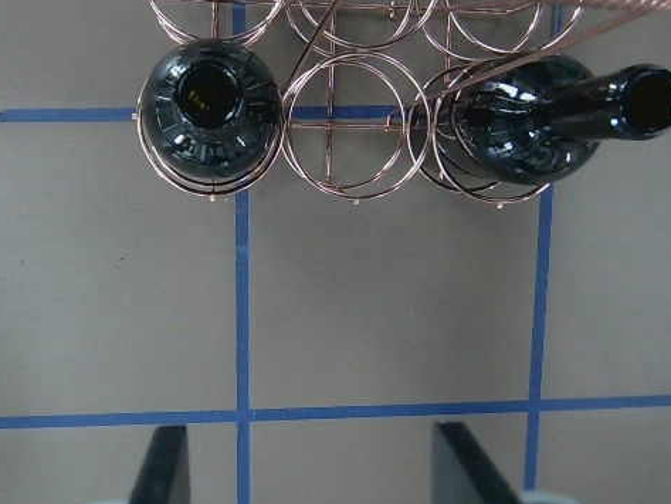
Q1. What's the approach distance from the fingertips to the bottle at (535,121) (cm)? Roughly is fine.
A1. around 17 centimeters

Q2. Need the left-right offset of the bottle at (535,121) wrt the fingertips. Use cm. Roughly is fine.
A2. 12 centimeters to the right

